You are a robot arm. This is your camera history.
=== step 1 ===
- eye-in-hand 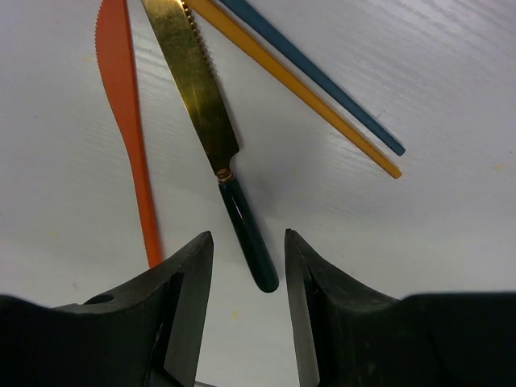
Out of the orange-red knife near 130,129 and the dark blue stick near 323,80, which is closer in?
the dark blue stick

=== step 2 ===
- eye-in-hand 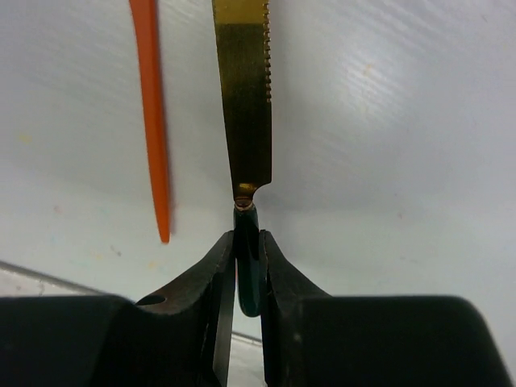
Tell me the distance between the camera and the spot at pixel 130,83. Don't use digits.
five inches

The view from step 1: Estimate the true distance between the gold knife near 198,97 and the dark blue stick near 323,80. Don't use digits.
two inches

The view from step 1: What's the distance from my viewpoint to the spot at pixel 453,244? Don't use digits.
seven inches

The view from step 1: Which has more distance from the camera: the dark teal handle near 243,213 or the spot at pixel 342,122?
the dark teal handle near 243,213

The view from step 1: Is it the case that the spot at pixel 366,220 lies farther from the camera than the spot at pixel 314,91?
yes

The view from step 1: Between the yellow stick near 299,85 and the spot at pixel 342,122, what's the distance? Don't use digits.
one inch

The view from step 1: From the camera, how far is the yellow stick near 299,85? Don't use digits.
five inches

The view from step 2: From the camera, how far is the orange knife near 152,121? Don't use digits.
five inches

